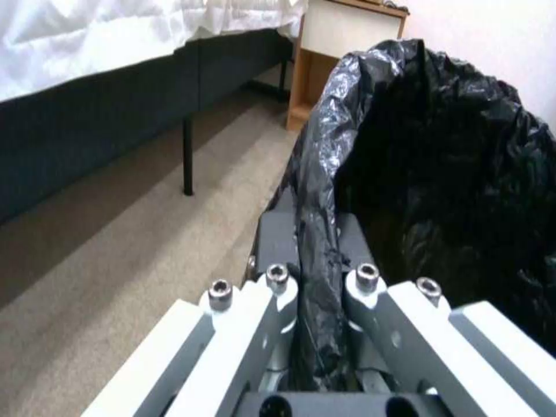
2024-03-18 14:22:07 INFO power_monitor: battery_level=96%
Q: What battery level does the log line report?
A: The log line reports a battery level of 96%.
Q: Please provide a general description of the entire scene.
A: The photograph shows a robotic gripper holding the edge of a black plastic liner, which forms a wide, dark opening on the right. On the left, a bed with a white cover and a dark frame stands on a beige floor. A wooden piece of furniture with a pale front is visible in the background against a light wall.
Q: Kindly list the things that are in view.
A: In view are a gripper, a black plastic liner, a bed with a white cover, a wooden piece of furniture, a beige floor and a light wall.
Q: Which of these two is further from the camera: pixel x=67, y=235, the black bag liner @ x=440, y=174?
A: pixel x=67, y=235
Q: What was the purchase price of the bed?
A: The photograph cannot show that.
